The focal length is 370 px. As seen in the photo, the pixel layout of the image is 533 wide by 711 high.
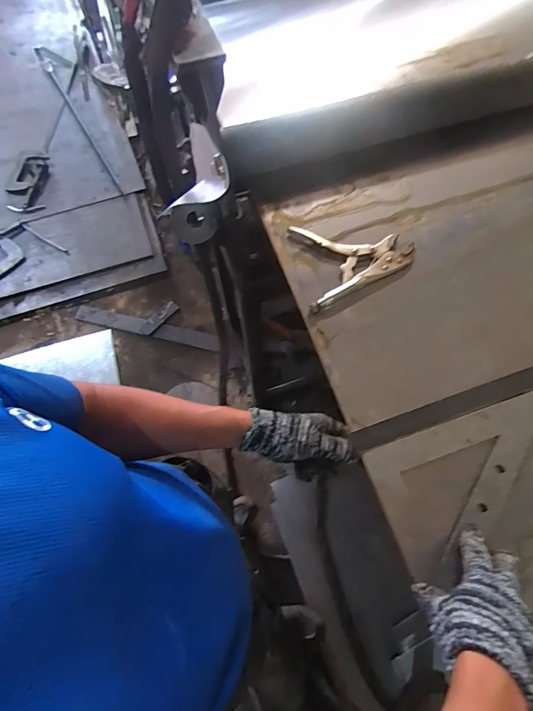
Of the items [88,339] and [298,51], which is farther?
[88,339]

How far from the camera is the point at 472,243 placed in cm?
63.3

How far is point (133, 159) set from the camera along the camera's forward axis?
6.424 feet

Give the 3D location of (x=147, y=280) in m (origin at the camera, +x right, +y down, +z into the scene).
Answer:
(-0.542, -0.339, 1.680)

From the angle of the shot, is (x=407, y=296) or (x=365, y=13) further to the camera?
(x=365, y=13)

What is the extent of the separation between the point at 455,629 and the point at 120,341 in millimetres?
1525

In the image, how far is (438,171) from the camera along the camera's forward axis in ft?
2.301

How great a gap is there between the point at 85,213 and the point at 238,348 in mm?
1037

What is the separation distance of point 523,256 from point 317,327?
1.218ft

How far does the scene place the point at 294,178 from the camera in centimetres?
71.6

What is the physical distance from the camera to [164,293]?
1.686 metres

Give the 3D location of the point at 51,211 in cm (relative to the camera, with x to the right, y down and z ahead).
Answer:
(-103.8, -69.4, 178.7)

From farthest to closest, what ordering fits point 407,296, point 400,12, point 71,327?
point 71,327
point 400,12
point 407,296

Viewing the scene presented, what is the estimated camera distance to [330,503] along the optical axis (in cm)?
130.3

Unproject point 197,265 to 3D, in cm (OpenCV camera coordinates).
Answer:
(-30.6, -39.9, 163.9)

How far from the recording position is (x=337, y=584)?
1.226 meters

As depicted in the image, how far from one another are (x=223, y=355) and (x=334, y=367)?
1.037 metres

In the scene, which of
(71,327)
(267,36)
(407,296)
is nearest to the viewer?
(407,296)

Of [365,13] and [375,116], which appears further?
[365,13]

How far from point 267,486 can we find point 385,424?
0.931m

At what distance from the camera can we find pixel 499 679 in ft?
1.029

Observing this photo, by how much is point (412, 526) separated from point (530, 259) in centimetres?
47.7

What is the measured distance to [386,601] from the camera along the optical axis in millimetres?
1162
